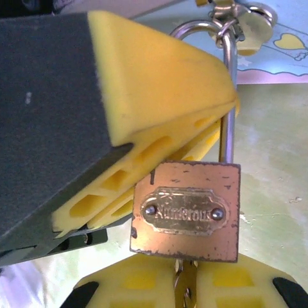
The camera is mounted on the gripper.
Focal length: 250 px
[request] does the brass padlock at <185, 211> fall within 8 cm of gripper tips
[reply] Yep
